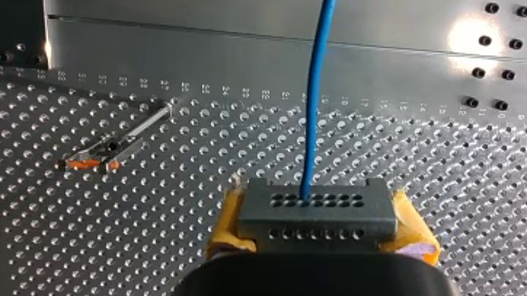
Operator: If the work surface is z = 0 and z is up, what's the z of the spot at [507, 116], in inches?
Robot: Its height is 0.0 inches.
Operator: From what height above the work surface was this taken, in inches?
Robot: It's 17.0 inches up.
